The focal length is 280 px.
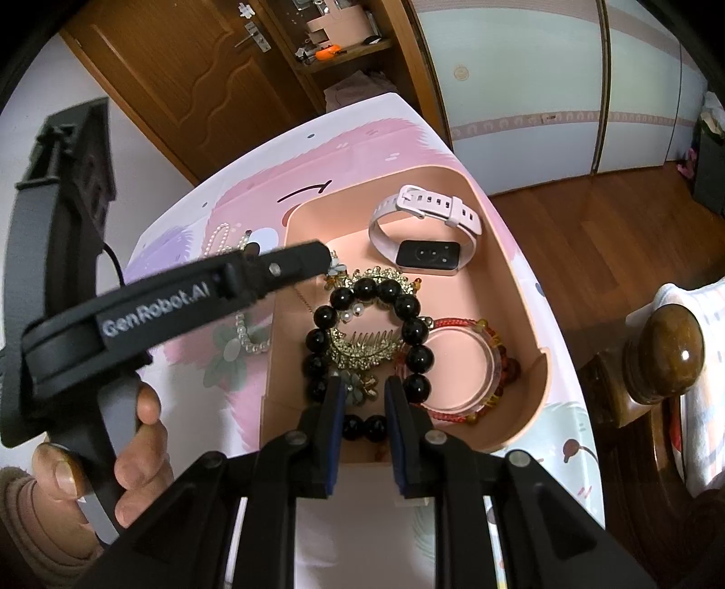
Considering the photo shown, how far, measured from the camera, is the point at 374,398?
0.502 ft

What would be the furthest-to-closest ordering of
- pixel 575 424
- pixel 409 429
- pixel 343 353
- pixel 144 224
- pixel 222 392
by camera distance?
pixel 144 224
pixel 222 392
pixel 343 353
pixel 575 424
pixel 409 429

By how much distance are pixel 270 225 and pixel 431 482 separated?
281 mm

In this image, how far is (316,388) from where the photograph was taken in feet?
0.513

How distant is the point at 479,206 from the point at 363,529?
0.193 metres

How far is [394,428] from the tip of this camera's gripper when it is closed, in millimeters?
46

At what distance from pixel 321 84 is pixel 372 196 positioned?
51.44 inches

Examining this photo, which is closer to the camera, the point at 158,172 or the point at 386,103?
the point at 386,103

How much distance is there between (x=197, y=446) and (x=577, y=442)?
270 millimetres

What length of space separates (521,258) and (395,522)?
7.10 inches

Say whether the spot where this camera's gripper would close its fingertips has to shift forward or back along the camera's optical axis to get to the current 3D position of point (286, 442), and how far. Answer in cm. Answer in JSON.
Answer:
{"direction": "back", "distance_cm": 5.7}

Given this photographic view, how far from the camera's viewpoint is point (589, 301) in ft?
2.295

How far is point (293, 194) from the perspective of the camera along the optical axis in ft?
0.956

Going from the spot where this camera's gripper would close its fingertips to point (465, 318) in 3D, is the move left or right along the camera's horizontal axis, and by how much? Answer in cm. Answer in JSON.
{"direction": "right", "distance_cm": 6.0}

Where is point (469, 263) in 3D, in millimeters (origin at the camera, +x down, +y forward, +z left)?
(-32, 167, -68)

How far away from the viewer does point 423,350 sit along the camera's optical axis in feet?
0.451

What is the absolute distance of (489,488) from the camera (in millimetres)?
61

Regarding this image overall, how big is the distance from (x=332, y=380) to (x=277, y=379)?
0.042 m

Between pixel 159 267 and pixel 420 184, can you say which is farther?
pixel 159 267

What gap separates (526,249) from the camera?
2.847 feet

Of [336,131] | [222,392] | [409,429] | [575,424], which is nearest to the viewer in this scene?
[409,429]

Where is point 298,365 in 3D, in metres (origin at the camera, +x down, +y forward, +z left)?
(0.032, 0.161, 0.039)

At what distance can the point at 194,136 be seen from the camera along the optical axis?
106.1cm

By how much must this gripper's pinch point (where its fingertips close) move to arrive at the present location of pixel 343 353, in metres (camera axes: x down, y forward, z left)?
(-0.012, 0.036, 0.013)

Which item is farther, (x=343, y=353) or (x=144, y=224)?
(x=144, y=224)

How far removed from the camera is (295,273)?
0.398ft

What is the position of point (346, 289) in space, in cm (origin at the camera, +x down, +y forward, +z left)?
(-1.4, 17.2, 1.0)
